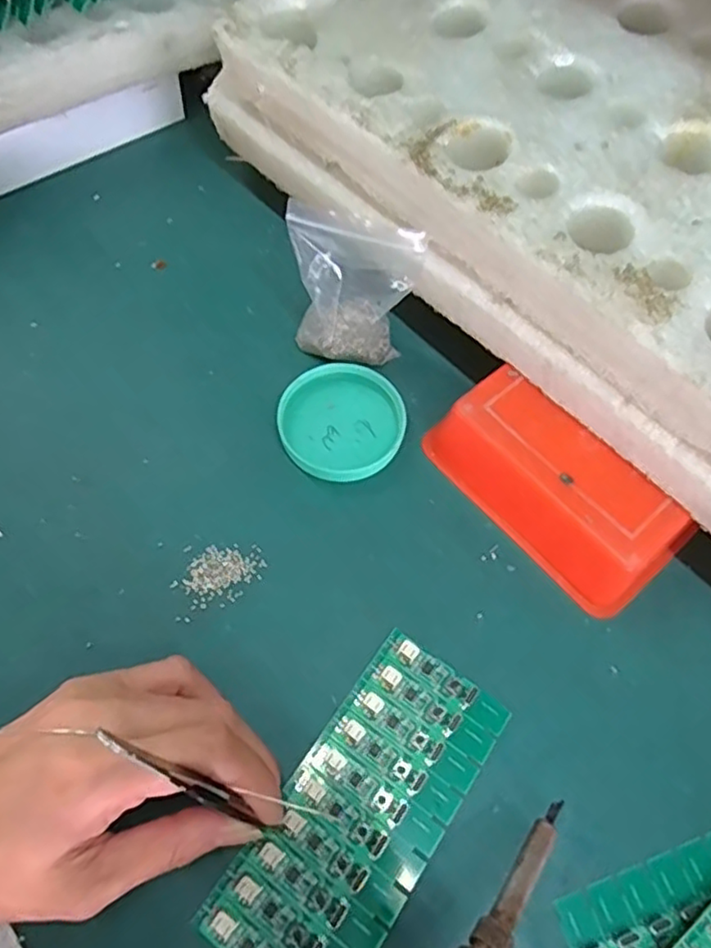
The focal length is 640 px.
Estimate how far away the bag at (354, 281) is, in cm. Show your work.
Edges: (358, 218), (358, 363)
Real span ≈ 7.7 cm
Span in pixels = 363 - 218 = 145 px
Distance from the camera = focal length * real span / span in pixels = 640 * 7.7 / 145 = 34.0 cm
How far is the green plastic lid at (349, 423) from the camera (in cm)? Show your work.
Edges: (276, 421), (407, 421)
Real span ≈ 7.1 cm
Span in pixels = 407 - 276 = 131 px
Distance from the camera = focal length * real span / span in pixels = 640 * 7.1 / 131 = 34.7 cm
